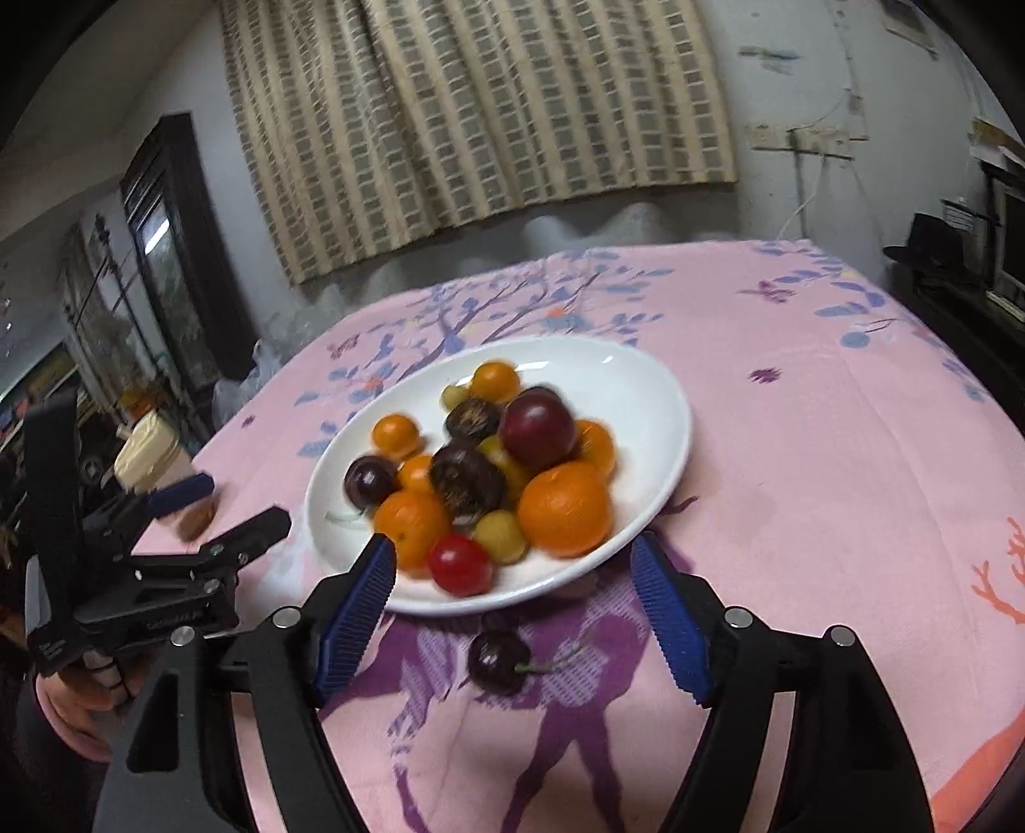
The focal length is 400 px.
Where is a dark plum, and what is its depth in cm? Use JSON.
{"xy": [537, 431], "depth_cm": 18.2}
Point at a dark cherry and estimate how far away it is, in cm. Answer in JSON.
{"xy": [499, 662], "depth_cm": 14.1}
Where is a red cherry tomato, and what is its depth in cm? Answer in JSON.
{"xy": [460, 564], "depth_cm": 16.3}
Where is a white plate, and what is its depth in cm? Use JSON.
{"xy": [640, 385], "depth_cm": 25.9}
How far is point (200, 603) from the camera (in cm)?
10.0
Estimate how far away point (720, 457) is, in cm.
21.5
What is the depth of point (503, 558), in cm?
18.5
